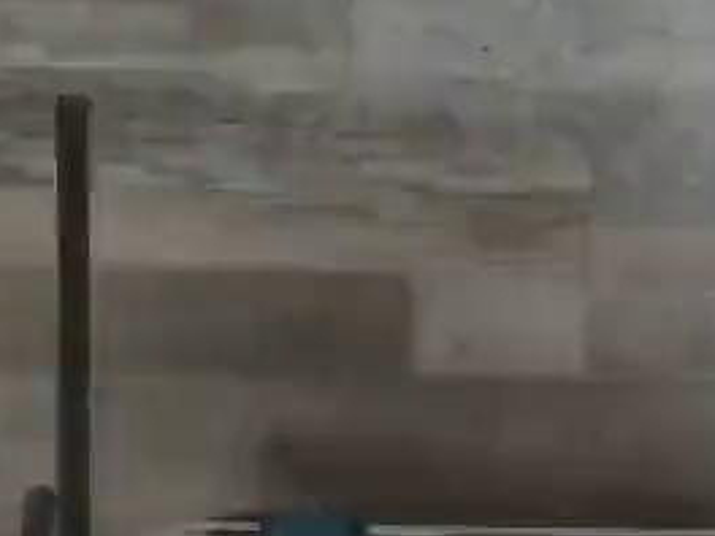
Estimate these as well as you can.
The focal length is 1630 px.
- What distance is the spot at pixel x=250, y=388 from the camera at?
- 1000 mm.
- What distance is the spot at pixel x=79, y=369 from the camera at?
- 1010 mm.
- What distance is the spot at pixel x=353, y=155 from the camera at?
- 1000 mm.
- What distance is the spot at pixel x=304, y=169 from the camera at?
- 1003 mm.
